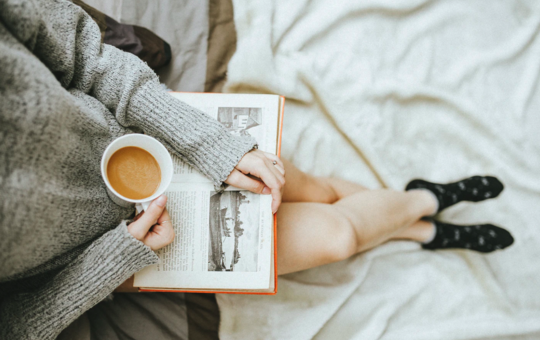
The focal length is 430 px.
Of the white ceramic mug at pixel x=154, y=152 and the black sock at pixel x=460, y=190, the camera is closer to the white ceramic mug.
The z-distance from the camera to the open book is 0.606 m.
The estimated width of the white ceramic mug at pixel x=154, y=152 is 0.089 m.
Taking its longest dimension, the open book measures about 0.282 m.
